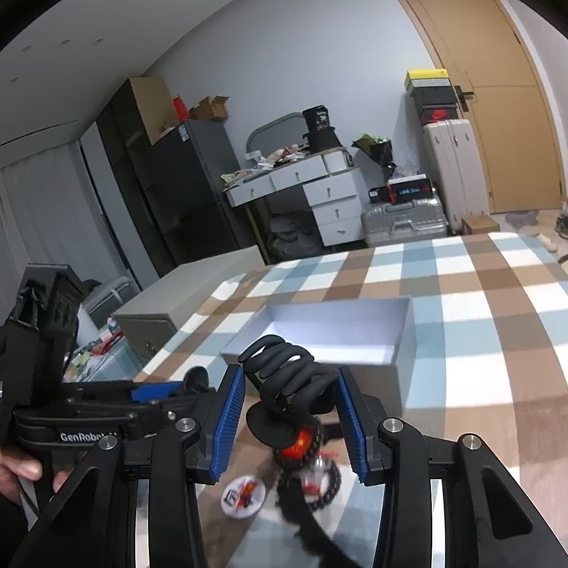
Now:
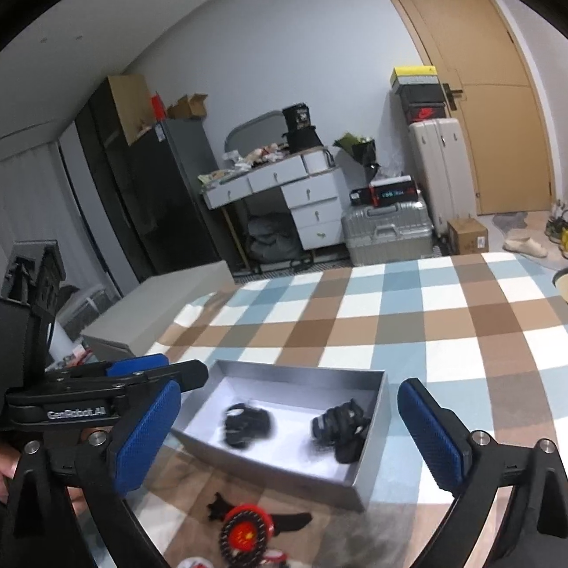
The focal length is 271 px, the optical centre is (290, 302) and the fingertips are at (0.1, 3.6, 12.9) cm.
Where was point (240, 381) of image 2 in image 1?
[285, 323]
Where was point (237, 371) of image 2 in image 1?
[284, 314]
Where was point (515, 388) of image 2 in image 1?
[518, 324]
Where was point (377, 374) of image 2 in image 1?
[404, 299]
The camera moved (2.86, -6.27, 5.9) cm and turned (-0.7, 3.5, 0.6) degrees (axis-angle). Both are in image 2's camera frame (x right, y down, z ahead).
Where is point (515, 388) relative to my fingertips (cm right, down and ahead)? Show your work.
Same point in image 1: (518, 324)
Lens distortion: too large to triangulate
Estimated depth ≈ 18.2 cm
Right of the camera ≈ 21.4 cm
Down from the camera ≈ 8.2 cm
From the fingertips = (right, down, depth) − fingertips = (21.4, 8.2, 18.2) − (0.1, 3.6, 12.9) = (21.3, 4.6, 5.3) cm
Is that point where the fingertips would close? no
